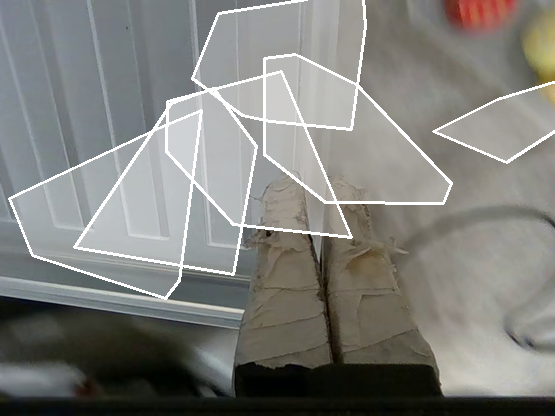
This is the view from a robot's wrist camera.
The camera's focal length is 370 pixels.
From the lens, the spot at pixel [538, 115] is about 42.5 cm away.
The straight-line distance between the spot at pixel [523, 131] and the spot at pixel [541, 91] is 5.8 cm.
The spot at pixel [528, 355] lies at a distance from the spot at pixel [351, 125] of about 64.2 cm.
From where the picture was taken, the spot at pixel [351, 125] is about 44.6 cm away.
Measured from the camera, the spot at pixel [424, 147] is 45.9 cm away.
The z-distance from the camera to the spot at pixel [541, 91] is 39.3 cm.
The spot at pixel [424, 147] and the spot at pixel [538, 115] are 13.0 cm apart.
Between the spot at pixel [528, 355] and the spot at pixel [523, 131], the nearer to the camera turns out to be the spot at pixel [523, 131].
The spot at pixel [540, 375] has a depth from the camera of 78.6 cm.
